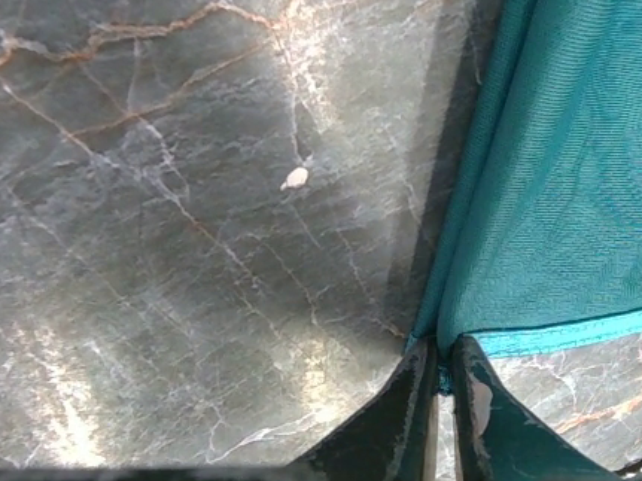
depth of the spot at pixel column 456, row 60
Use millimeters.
Somewhere near 110 mm.

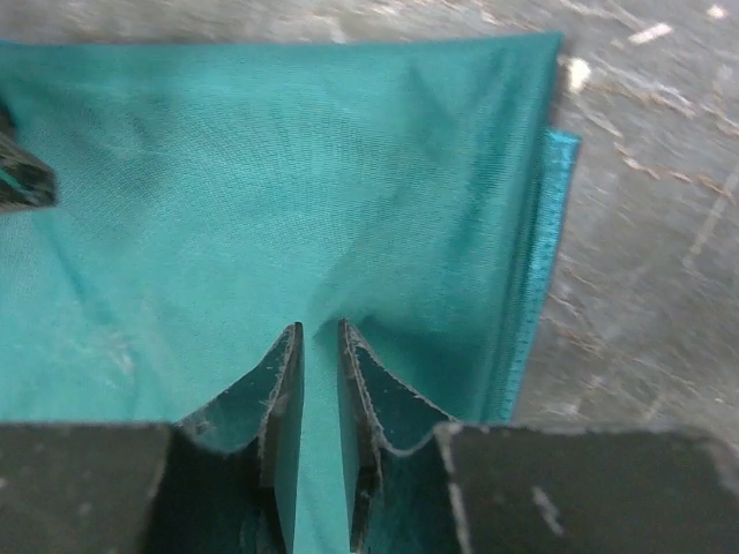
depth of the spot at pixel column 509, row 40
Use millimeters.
Somewhere near 134 mm.

